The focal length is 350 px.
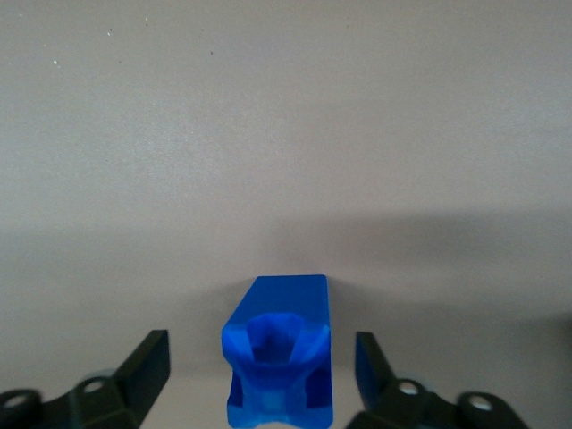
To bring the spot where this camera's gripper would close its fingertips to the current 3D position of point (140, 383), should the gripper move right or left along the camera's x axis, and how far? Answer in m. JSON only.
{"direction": "left", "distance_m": 0.040}

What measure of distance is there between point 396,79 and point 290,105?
2.57 inches

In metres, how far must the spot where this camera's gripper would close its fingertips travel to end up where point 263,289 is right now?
0.040

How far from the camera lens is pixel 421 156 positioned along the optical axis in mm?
207

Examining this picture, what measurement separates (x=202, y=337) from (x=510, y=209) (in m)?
0.209

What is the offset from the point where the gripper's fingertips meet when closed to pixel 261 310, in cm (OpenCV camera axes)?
(-0.3, -1.0, 0.2)

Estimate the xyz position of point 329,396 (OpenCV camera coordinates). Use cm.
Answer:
(1.6, 7.5, 14.1)

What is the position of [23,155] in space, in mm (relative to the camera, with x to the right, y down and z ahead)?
(-178, -40, 227)

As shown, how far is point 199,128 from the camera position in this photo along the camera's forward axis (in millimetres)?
216

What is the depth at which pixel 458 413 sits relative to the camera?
9.3 centimetres

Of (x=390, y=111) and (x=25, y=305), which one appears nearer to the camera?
(x=390, y=111)

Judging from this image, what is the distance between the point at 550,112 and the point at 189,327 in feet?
0.847

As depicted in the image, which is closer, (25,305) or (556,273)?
(556,273)

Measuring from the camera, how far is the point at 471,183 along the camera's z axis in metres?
0.205

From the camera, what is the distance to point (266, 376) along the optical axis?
13.3 cm

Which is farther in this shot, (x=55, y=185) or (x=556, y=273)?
(x=55, y=185)

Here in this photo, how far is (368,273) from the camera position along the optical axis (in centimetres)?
21.4

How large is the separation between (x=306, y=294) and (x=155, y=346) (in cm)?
7.8

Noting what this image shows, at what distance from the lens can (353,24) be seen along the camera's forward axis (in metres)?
0.204

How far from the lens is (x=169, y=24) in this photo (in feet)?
0.700

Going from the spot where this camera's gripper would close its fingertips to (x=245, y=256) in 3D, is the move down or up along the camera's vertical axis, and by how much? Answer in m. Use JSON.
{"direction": "up", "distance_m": 0.027}

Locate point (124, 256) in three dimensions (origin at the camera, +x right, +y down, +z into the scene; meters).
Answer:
(-0.109, 0.027, 0.227)

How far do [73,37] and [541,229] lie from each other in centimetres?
31.4

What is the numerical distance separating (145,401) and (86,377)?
0.156 m

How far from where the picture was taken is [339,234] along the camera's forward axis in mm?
214
